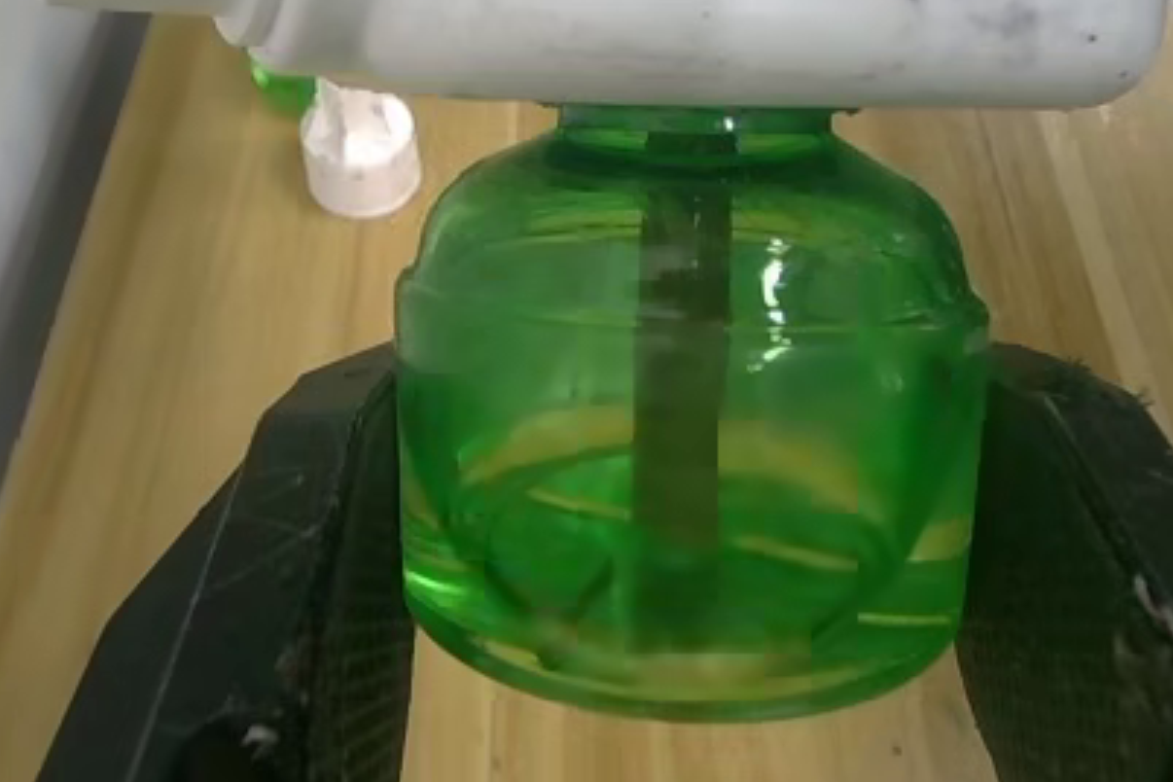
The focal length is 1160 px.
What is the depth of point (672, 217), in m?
0.070
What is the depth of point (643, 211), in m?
0.071
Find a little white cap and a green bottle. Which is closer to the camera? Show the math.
Little white cap: pixel (354, 132), depth ≈ 26.7 cm
Green bottle: pixel (690, 337), depth ≈ 7.1 cm
Compare the depths: 7.1 < 26.7
Closer: green bottle
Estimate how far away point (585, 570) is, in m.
0.074
